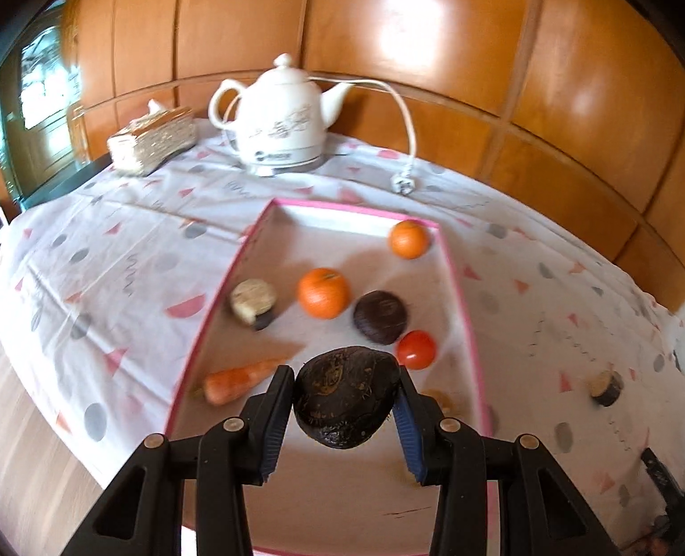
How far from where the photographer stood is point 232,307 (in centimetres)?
20.5

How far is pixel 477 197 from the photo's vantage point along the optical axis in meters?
0.426

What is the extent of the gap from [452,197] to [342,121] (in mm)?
252

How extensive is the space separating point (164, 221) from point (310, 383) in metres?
0.314

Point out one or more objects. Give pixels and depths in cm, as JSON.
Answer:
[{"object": "white kettle", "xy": [280, 118], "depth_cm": 34.2}, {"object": "woven tissue box", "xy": [152, 138], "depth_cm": 38.0}, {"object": "dark round fruit", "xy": [380, 316], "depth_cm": 19.5}, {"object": "red tomato", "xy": [415, 348], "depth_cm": 18.0}, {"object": "dark skin", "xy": [264, 319], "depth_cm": 19.4}, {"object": "tablecloth", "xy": [119, 265], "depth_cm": 23.5}]

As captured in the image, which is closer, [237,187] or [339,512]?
[339,512]

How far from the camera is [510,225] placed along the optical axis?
39.5 centimetres

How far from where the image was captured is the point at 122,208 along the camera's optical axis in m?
0.319

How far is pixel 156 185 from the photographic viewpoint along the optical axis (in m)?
0.368

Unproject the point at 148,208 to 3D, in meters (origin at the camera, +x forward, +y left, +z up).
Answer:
(0.319, 0.281, 0.108)

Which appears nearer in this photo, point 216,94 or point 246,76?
point 216,94

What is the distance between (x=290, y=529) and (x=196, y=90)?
807 millimetres

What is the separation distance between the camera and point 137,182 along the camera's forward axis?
1.244 ft

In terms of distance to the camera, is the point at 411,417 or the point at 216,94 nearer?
the point at 411,417

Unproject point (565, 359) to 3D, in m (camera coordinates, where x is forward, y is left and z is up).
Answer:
(0.225, -0.255, -0.086)

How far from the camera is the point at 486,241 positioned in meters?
0.341

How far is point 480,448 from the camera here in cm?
5.7

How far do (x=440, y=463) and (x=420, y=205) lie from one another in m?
0.338
